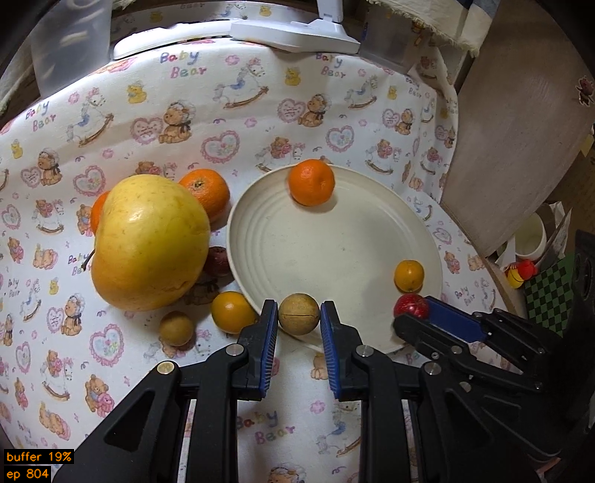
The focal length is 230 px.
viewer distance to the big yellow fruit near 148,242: 0.10 m
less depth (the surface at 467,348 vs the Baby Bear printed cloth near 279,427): The surface at 467,348
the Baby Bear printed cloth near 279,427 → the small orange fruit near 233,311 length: 0.09 m
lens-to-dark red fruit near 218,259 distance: 0.16 m
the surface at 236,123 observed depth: 0.18 m
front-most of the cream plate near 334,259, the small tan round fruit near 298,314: The small tan round fruit
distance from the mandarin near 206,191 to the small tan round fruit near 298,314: 0.12 m
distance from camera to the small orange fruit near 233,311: 0.13 m
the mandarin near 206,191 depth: 0.17 m
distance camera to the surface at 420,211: 0.31 m
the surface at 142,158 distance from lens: 0.15 m
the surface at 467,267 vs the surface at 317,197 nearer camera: The surface at 317,197
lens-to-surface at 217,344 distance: 0.14 m
